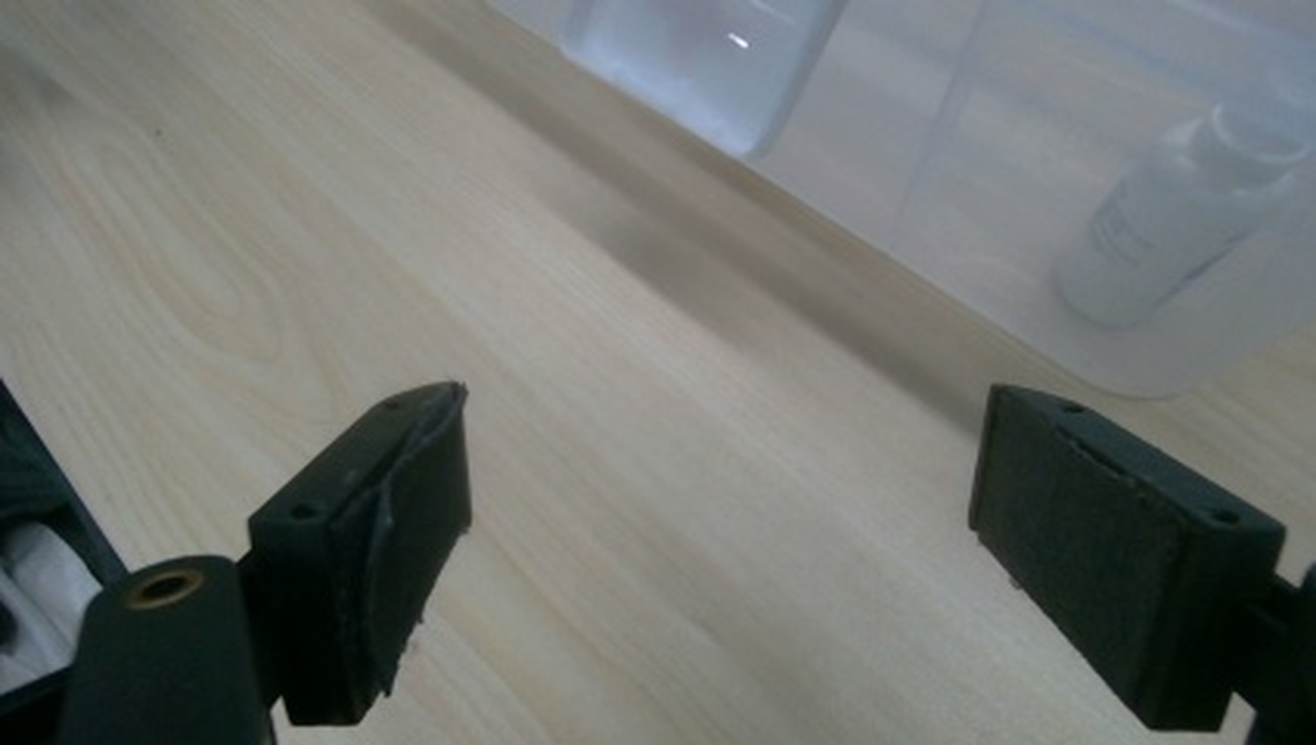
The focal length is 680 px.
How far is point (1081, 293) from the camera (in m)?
0.19
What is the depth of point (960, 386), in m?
0.19
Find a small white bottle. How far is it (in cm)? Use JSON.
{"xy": [1165, 200], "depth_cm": 16.0}
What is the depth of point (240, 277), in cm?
21.9
